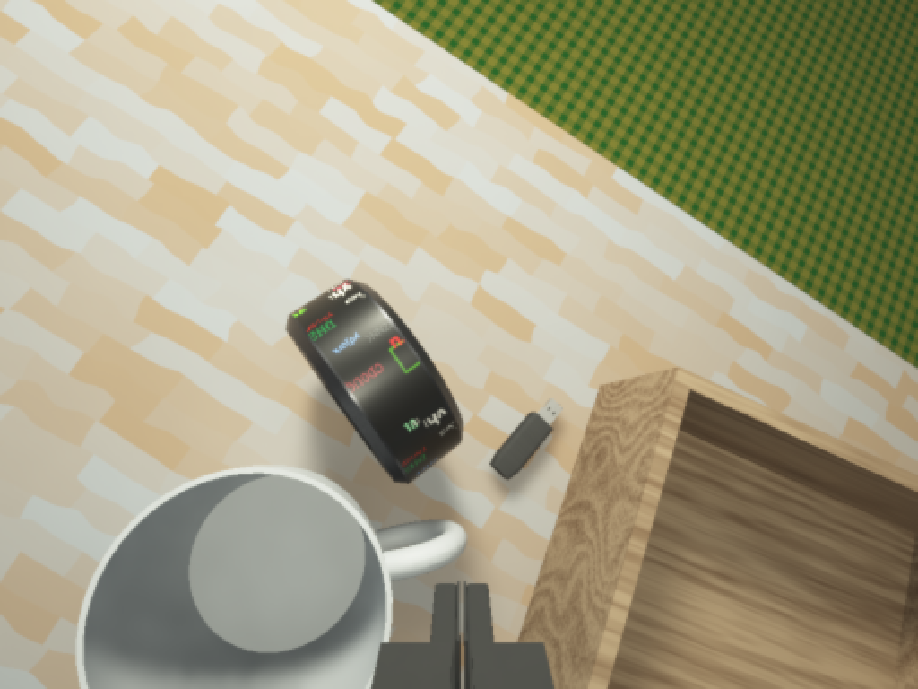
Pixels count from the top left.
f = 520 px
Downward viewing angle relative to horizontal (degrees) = 74
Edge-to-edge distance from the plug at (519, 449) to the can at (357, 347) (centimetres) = 3.4
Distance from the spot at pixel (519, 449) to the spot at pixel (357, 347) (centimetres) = 11.5
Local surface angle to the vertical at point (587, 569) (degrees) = 0
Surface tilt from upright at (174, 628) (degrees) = 5
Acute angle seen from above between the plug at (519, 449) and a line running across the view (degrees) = 48
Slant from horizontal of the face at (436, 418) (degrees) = 39
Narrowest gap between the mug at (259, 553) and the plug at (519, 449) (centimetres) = 4.2
